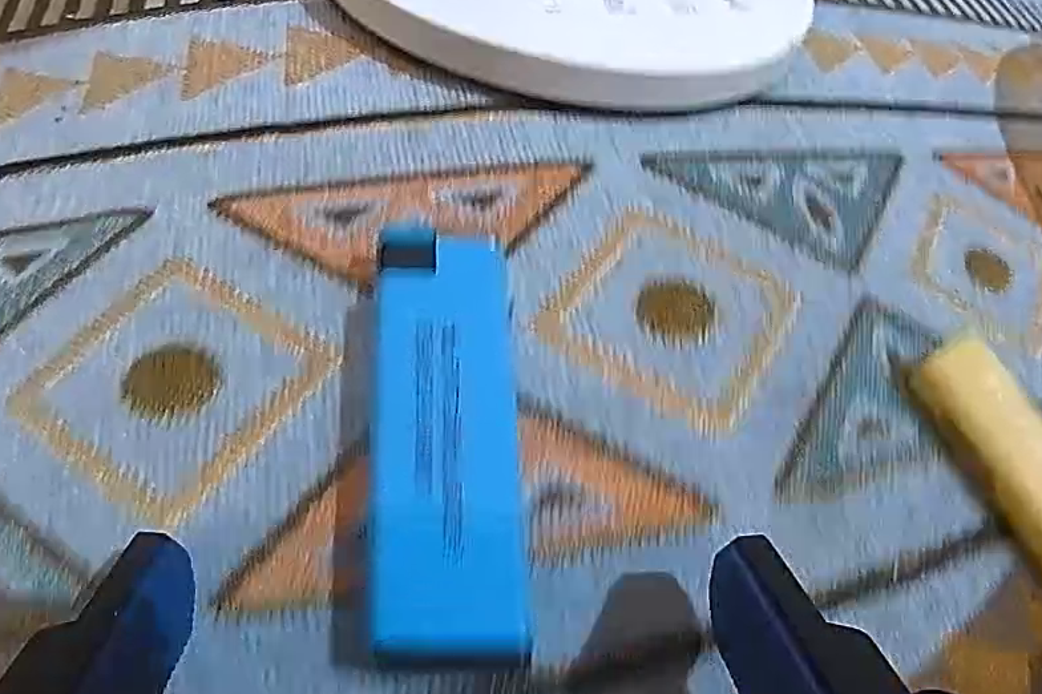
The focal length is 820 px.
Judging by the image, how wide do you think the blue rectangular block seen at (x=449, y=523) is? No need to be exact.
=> approximately 2 cm
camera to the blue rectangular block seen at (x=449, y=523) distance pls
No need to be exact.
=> approximately 12 cm
